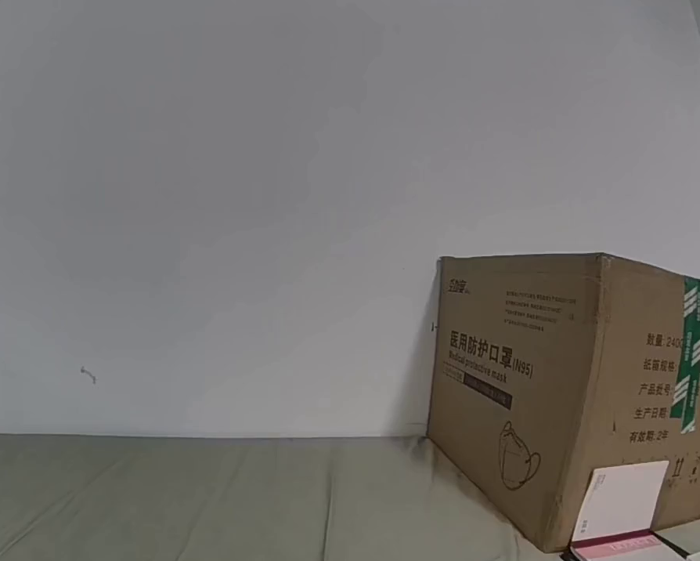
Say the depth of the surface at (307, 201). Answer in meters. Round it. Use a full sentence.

The distance between the lens and the surface at (307, 201) is 1.12 meters.

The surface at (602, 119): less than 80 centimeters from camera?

no

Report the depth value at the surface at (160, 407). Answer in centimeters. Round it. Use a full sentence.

The surface at (160, 407) has a depth from the camera of 103 centimeters.

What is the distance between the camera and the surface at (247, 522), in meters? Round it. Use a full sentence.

The distance from the camera to the surface at (247, 522) is 0.65 meters.

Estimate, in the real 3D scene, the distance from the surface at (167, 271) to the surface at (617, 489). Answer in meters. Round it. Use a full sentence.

The direct distance between the surface at (167, 271) and the surface at (617, 489) works out to 1.08 meters.

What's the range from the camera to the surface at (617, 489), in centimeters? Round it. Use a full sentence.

The z-distance from the camera to the surface at (617, 489) is 64 centimeters.

